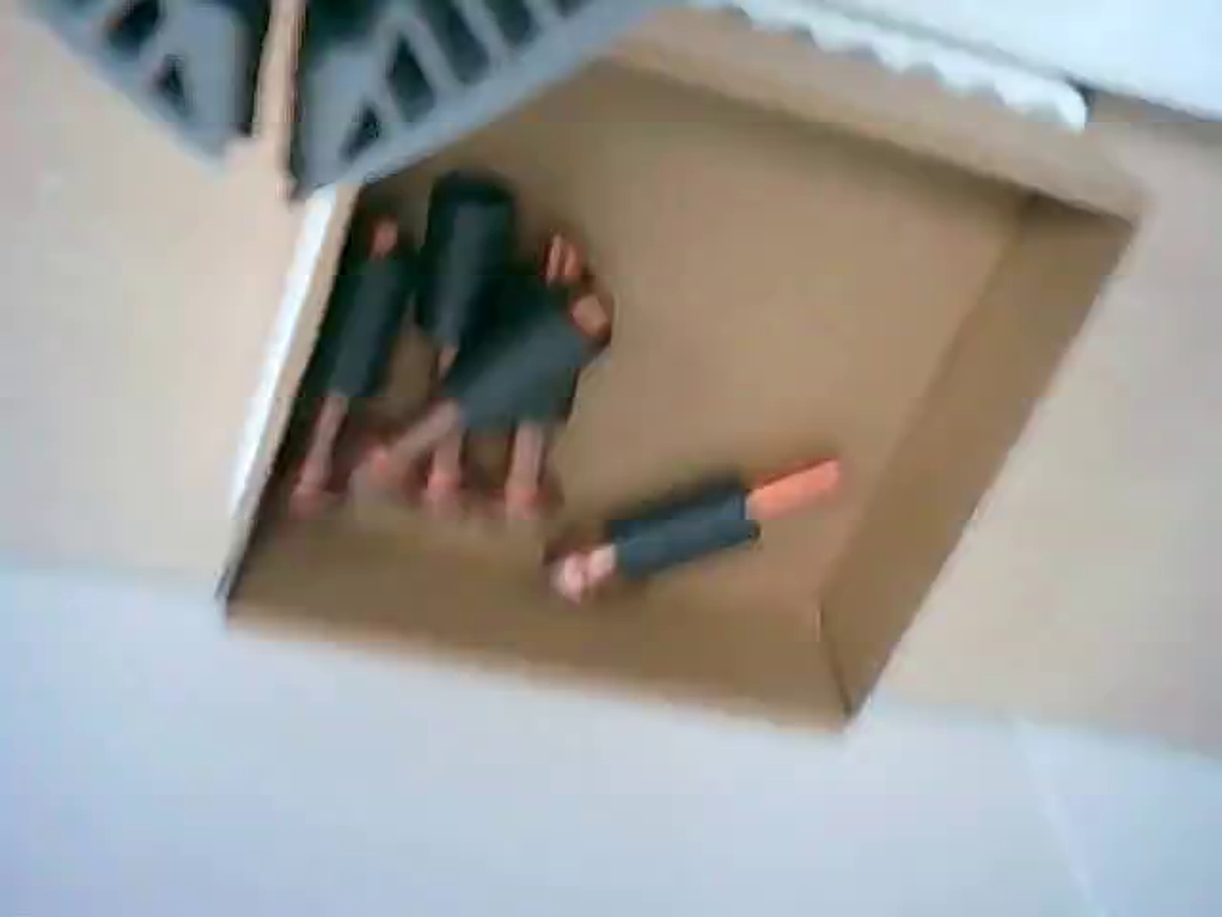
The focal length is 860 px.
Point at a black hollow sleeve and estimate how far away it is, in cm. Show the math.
Position in the image: (697, 524)
Edge pixels: (617, 551), (745, 507)
Span in the image = sqrt((745 - 617)^2 + (551 - 507)^2) = 135 px
Physical span ≈ 5.0 cm
Depth = focal length * physical span / span in the image = 860 * 5.0 / 135 = 31.9 cm
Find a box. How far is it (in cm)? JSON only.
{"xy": [783, 335], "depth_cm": 30.7}
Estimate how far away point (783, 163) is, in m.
0.273
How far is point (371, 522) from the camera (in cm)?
32.5
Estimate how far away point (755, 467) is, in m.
0.339
